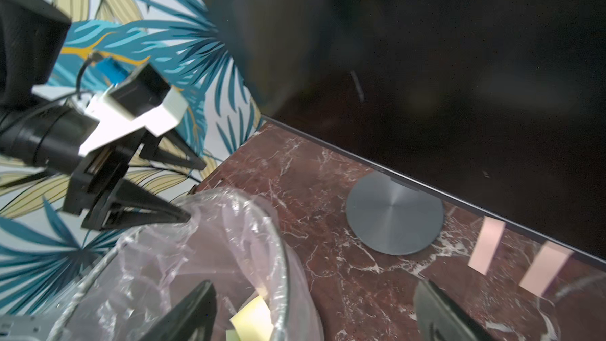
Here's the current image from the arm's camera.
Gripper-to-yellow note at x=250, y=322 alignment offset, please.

That's 3.9 inches left and 10.6 inches down.

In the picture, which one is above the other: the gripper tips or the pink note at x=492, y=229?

In the picture, the pink note at x=492, y=229 is above the gripper tips.

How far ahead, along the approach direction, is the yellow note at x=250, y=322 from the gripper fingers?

Around 5.7 inches to go.

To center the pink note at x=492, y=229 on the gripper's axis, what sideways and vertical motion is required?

Go 8.5 inches right and 4.2 inches down.

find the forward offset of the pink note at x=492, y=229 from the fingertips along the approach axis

Approximately 6.1 inches.

